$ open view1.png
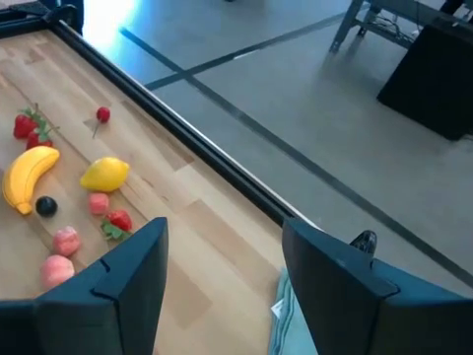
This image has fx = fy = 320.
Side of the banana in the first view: left.
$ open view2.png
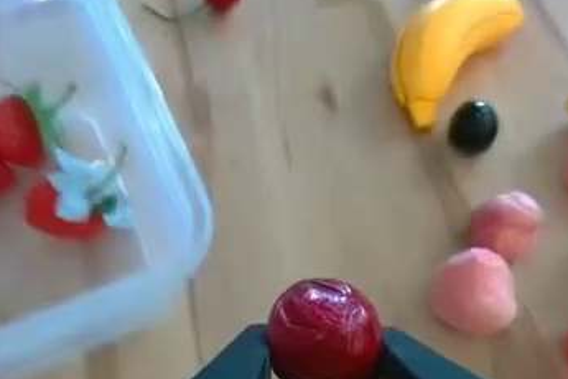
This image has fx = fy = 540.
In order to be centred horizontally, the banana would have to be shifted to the left.
